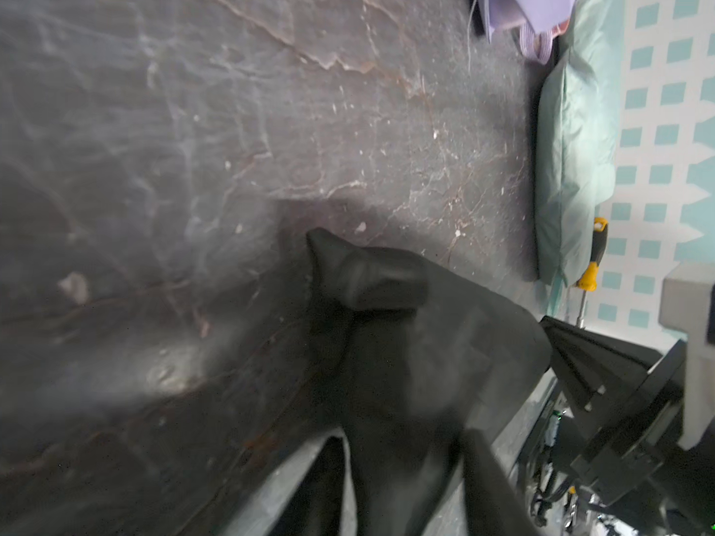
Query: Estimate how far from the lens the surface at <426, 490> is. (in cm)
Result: 8.7 cm
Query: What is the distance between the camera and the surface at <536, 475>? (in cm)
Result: 34.9 cm
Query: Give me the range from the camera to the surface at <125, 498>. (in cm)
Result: 7.3 cm
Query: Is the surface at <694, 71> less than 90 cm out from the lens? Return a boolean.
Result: true
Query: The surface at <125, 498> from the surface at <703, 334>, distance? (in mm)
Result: 235 mm
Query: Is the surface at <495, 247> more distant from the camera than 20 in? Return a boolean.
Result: false
